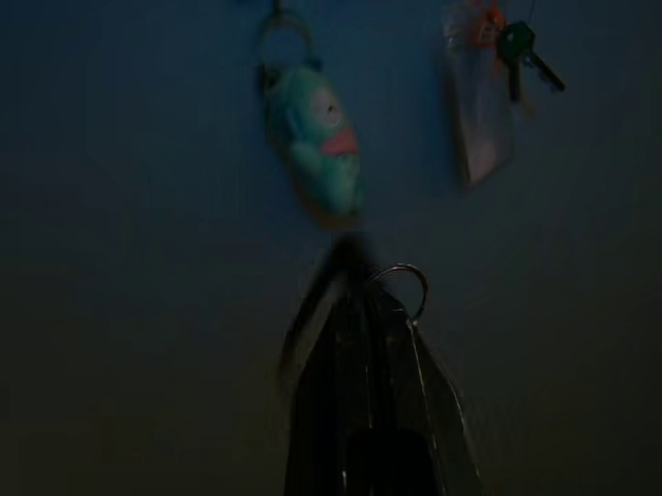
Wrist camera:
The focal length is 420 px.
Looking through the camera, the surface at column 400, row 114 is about 28 centimetres away.
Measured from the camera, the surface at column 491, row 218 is 31 centimetres away.
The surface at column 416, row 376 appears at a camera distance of 8 centimetres.
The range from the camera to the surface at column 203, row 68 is 26 centimetres.
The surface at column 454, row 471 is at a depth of 7 centimetres.
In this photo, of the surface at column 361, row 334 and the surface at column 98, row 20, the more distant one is the surface at column 98, row 20.
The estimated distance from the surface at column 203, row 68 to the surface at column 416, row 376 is 25 centimetres.
